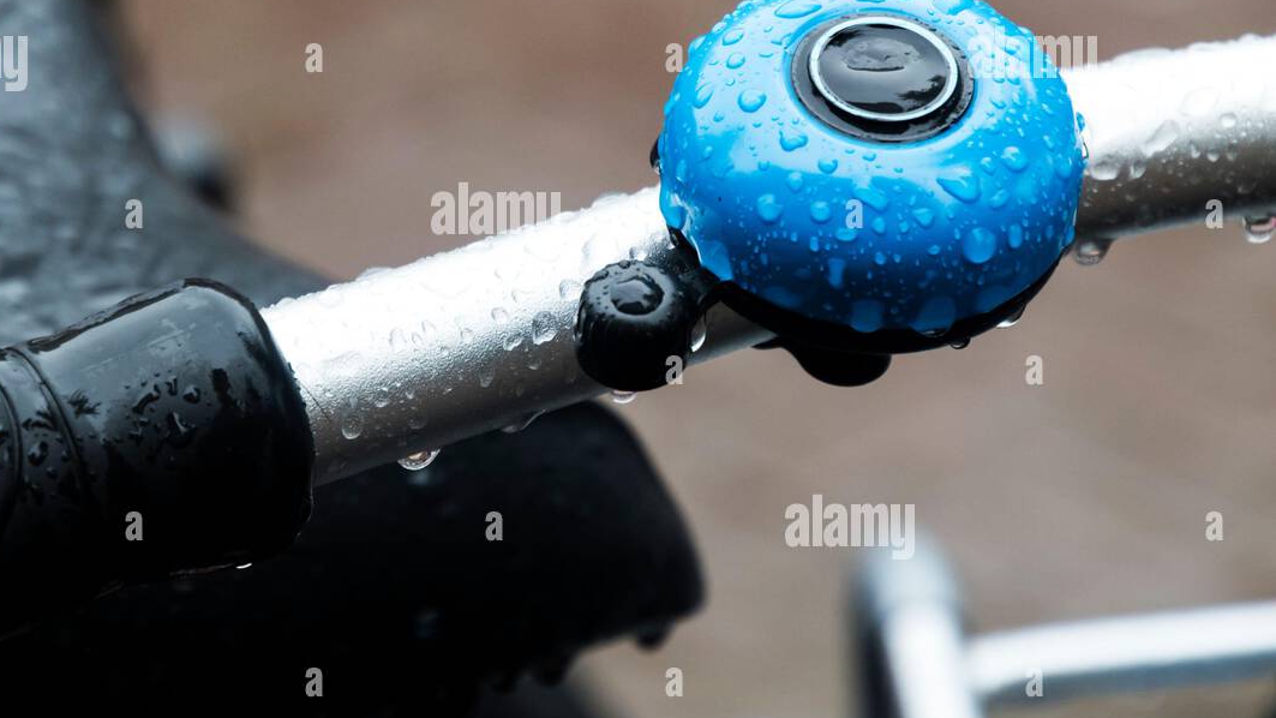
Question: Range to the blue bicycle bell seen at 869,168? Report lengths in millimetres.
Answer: ~324mm.

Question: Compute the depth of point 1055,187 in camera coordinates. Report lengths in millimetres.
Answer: ~334mm.

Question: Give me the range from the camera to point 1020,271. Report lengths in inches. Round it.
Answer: ~13in.

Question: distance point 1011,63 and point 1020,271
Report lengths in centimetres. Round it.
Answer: ~3cm.

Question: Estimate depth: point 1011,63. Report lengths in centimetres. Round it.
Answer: ~34cm.

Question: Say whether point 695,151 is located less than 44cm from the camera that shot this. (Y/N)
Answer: Y.

